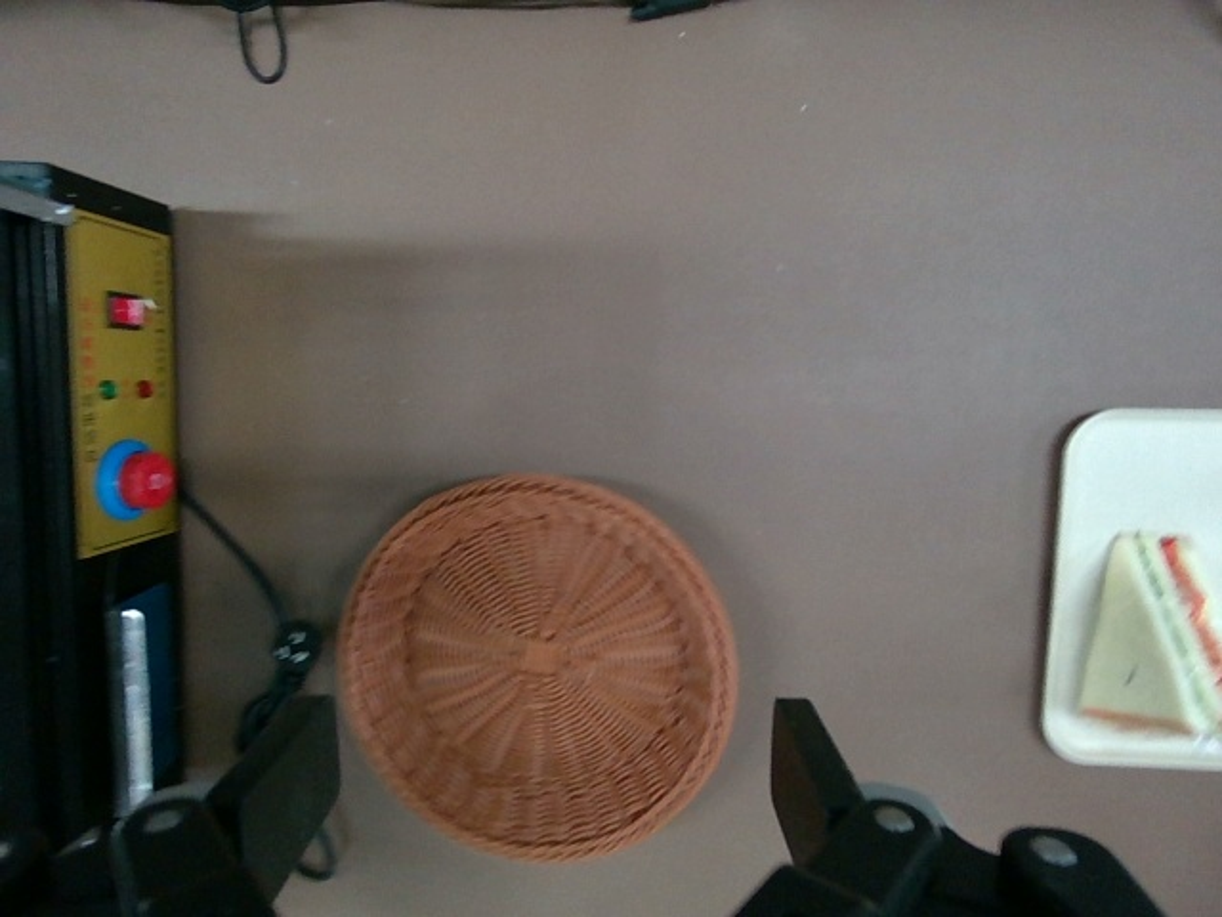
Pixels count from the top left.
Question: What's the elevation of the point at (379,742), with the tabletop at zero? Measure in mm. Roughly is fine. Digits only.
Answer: 46

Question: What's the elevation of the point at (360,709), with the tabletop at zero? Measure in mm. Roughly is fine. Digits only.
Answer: 49

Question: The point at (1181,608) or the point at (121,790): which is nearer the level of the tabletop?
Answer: point at (1181,608)

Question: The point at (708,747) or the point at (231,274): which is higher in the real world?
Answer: point at (708,747)

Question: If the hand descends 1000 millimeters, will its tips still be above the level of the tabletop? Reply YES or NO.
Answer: NO

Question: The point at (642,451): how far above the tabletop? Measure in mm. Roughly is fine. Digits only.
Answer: 0

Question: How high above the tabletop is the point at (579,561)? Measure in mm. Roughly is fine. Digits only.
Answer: 16

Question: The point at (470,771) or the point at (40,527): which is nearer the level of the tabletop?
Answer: point at (470,771)

